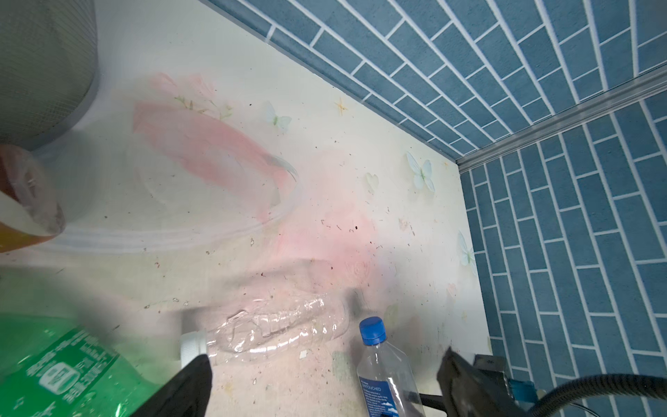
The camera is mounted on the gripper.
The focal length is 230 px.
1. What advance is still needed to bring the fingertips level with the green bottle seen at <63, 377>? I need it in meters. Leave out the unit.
0.021
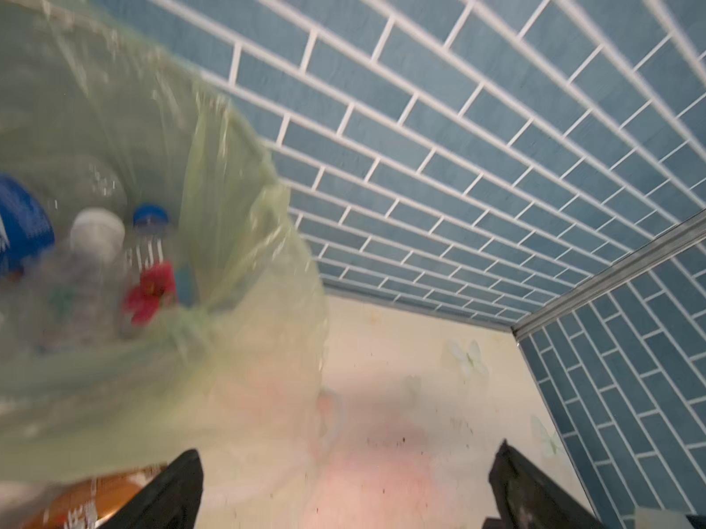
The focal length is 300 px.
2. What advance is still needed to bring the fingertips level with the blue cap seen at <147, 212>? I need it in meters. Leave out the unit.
0.234
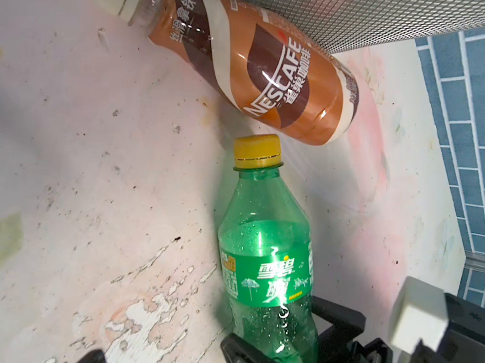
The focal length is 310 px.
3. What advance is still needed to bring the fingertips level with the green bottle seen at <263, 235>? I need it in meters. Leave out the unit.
0.089
